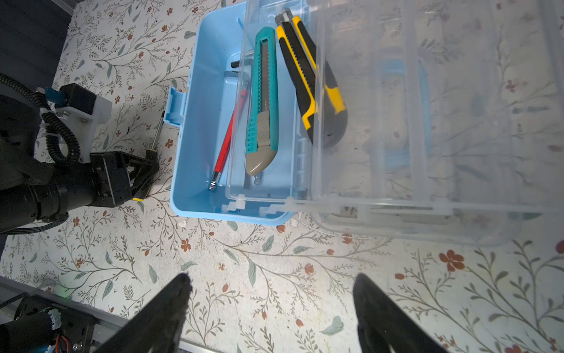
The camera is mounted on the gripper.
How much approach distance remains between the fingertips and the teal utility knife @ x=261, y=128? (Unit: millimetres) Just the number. 132
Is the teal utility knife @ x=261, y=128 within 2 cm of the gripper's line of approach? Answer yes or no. No.
